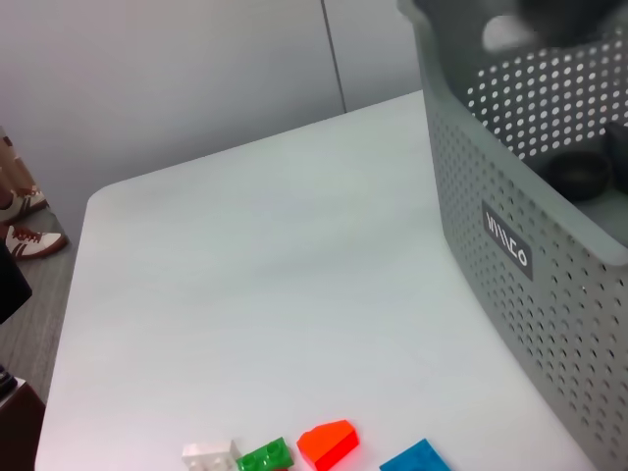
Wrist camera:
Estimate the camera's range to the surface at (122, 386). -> around 0.439 m
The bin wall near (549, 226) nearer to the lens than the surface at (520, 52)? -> yep
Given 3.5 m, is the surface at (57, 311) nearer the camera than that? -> yep
